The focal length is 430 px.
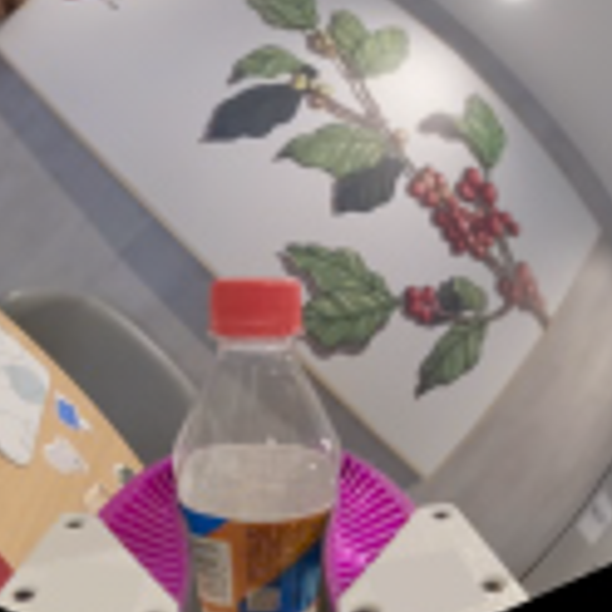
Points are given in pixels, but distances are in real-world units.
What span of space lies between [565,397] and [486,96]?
1196 mm

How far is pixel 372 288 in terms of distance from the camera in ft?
4.26

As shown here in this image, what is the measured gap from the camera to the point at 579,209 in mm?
1432

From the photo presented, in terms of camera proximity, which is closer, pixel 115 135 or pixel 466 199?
pixel 115 135

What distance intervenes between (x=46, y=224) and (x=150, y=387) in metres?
0.65

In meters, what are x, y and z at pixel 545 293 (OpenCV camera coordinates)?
(0.877, -0.034, 1.399)

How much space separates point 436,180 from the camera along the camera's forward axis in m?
1.33

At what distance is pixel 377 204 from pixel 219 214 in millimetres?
482

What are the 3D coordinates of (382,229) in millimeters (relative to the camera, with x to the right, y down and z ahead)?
(238, -232, 1302)

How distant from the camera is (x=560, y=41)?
3.665 feet

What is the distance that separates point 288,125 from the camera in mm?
1258

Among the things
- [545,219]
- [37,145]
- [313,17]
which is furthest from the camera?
[545,219]

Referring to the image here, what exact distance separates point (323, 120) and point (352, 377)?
0.80 m

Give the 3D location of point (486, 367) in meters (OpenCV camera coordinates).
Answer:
(0.612, 0.211, 1.362)

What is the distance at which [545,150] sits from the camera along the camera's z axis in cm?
144.2

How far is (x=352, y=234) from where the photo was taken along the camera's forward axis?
128.8 cm

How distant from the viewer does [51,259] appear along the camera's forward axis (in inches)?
46.57

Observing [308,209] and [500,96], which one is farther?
[500,96]

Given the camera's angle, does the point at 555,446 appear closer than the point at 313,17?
No

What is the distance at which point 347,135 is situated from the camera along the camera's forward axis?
50.61 inches

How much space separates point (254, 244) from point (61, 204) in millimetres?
636

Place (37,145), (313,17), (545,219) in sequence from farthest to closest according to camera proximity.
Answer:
(545,219) > (313,17) > (37,145)

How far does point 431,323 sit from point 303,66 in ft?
3.04
